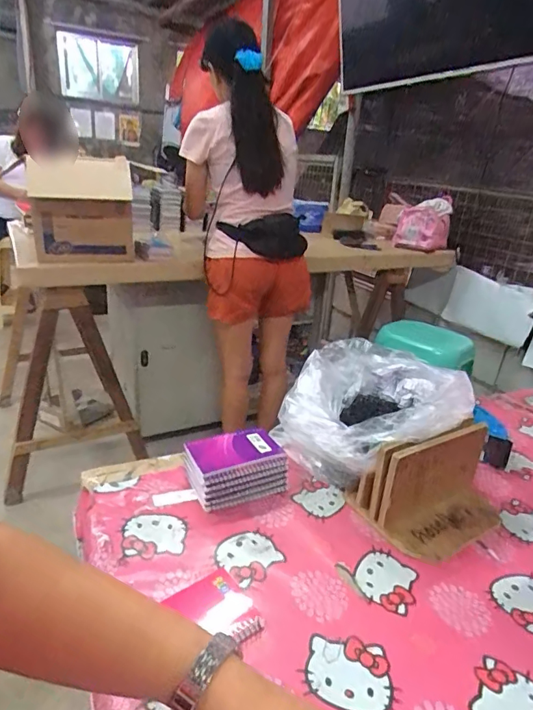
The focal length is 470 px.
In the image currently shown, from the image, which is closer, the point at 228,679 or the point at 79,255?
the point at 228,679

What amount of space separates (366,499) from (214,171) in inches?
44.79

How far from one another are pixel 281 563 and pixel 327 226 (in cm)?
184.3

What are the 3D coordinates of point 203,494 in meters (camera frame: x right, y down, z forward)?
(-0.086, 0.191, 0.642)

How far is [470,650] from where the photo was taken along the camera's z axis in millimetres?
488

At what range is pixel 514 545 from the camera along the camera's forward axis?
0.636m

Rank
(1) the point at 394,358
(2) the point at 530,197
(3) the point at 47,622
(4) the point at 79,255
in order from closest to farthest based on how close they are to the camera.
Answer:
(3) the point at 47,622
(1) the point at 394,358
(4) the point at 79,255
(2) the point at 530,197

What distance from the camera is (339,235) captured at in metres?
2.134

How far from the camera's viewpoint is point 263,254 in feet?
4.827

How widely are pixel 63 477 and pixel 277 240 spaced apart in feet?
4.404

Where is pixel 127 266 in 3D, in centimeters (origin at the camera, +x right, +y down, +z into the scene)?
(-44.3, -28.3, 149.6)

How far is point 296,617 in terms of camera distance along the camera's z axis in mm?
509

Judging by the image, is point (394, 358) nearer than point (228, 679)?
No

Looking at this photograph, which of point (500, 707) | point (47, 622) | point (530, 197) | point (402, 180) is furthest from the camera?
point (402, 180)

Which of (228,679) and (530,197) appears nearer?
(228,679)

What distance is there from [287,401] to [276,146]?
3.479 feet

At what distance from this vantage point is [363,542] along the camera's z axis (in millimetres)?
618

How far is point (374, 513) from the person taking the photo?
0.646m

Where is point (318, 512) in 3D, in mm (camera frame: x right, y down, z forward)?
(73, 224, 666)

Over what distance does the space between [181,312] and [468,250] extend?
1615mm

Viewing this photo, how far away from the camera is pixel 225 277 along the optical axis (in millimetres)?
1494

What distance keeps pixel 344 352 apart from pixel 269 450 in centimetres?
23.7

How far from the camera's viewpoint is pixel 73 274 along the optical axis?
142.4 centimetres
